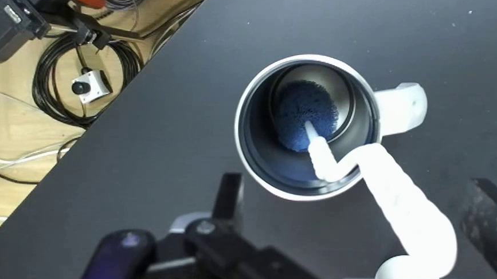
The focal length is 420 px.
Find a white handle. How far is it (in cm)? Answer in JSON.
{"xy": [403, 100], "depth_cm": 24.8}
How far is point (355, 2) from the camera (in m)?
0.446
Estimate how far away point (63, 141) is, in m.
1.318
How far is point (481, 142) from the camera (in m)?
0.459
